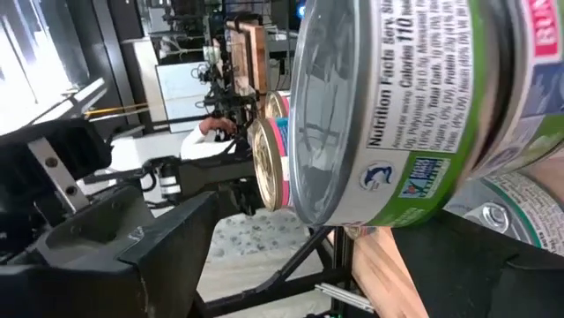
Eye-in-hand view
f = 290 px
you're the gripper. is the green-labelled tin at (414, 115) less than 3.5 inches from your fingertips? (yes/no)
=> yes
